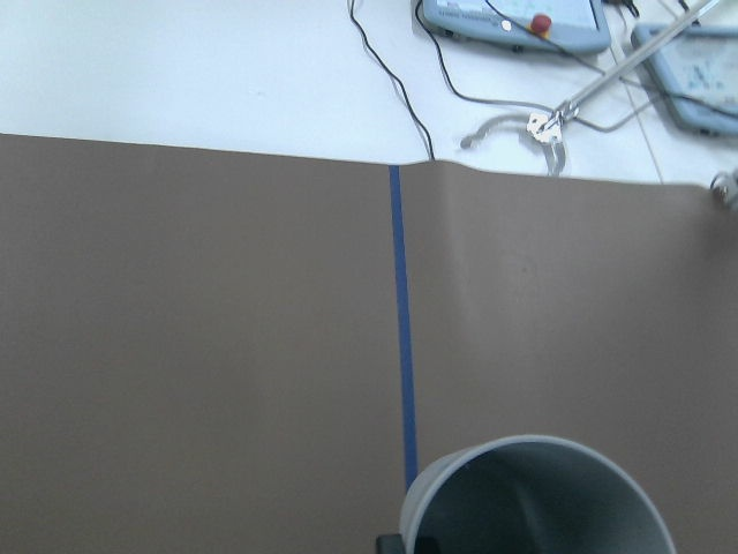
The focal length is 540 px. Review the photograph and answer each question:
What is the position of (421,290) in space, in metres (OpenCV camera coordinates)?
(0.046, 0.009, 0.477)

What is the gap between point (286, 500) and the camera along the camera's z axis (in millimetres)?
376

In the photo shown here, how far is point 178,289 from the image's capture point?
443 millimetres

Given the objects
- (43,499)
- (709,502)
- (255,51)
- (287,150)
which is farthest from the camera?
(255,51)

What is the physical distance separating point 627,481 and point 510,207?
1.243 feet

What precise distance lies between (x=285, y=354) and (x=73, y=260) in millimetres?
193

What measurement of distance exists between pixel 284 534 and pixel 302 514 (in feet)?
0.058

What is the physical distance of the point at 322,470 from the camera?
39.0 cm

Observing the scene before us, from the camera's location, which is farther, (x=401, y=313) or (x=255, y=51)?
(x=255, y=51)

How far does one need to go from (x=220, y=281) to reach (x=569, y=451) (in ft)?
1.074

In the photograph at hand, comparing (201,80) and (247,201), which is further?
(201,80)

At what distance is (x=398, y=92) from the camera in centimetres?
75.1

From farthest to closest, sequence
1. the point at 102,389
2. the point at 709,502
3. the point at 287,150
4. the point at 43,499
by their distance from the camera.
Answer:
the point at 287,150, the point at 709,502, the point at 102,389, the point at 43,499

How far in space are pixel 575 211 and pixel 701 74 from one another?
0.485 meters

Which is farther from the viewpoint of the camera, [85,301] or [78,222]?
[78,222]

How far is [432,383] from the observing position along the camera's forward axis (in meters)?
0.435

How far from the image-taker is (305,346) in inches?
17.11

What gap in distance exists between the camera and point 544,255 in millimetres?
516

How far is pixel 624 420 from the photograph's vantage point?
44.5 centimetres

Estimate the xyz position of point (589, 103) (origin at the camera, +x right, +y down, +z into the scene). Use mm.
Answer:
(328, -263, 797)

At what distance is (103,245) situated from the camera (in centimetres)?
45.2

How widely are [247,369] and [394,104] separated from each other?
46.6cm

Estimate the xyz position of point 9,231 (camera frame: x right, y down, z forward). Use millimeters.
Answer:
(-299, -41, 445)
